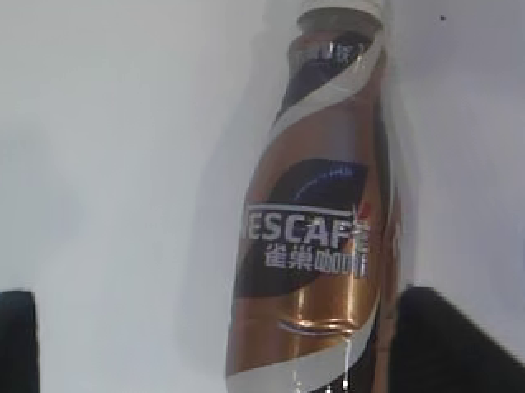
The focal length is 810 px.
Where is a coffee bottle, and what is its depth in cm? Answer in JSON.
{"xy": [316, 243], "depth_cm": 27.1}
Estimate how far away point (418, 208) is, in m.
0.324
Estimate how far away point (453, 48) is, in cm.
33.2
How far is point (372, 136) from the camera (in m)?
0.289
